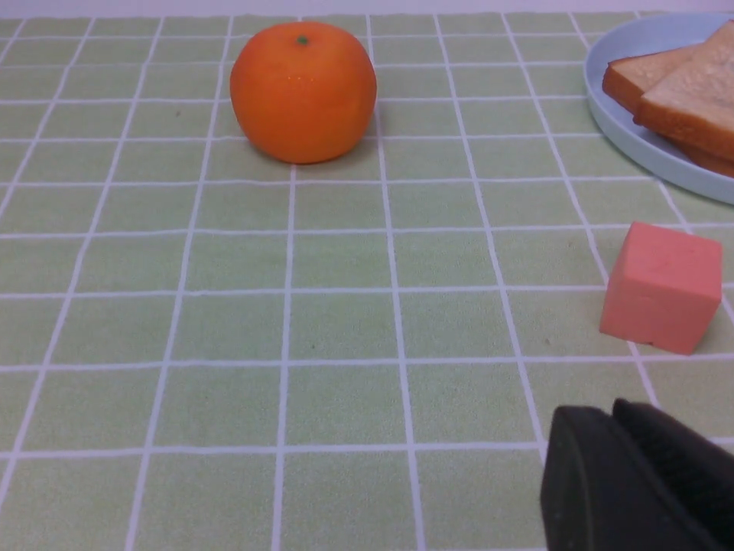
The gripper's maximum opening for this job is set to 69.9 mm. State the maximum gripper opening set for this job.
69.9 mm
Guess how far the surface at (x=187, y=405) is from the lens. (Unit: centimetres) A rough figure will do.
26
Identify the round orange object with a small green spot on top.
It looks like an orange fruit, possibly a persimmon or a toy one.
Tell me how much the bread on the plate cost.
Can't tell from the photo.
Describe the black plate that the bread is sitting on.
The plate under the bread is light blue, not black.
